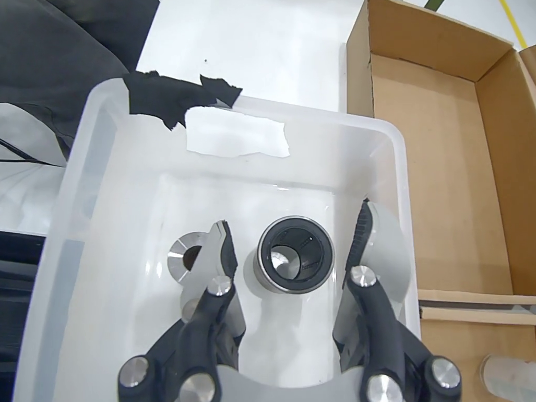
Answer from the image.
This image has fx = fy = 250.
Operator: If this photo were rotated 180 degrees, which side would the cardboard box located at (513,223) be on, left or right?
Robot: left
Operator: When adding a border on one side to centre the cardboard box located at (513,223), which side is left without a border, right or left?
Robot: left
